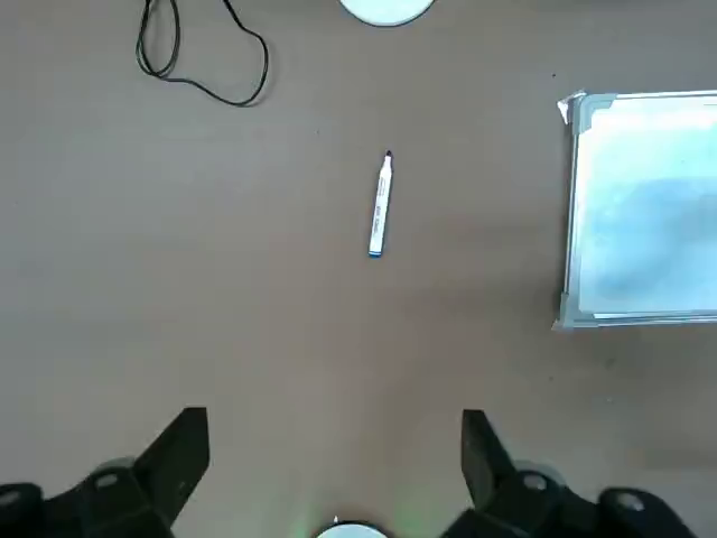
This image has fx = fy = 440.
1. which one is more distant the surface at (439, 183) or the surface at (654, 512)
the surface at (439, 183)
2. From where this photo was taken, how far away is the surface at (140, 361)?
~623 millimeters
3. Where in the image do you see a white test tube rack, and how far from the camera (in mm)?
not in the image
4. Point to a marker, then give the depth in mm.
(381, 205), 564 millimeters
